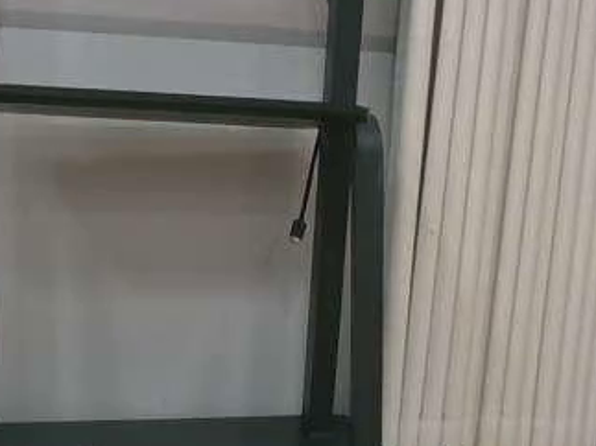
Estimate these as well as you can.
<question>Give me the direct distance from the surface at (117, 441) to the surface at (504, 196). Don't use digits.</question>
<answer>twenty-eight inches</answer>
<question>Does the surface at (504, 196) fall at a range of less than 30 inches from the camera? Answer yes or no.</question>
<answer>no</answer>
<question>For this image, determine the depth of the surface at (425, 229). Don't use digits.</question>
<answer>forty-four inches</answer>
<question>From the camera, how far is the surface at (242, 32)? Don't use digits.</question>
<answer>forty-six inches</answer>
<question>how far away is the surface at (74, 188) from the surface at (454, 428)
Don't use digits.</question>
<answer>twenty-eight inches</answer>
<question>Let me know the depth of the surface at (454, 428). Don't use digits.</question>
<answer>forty-five inches</answer>
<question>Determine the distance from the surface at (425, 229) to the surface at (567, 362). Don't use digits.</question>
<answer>thirteen inches</answer>
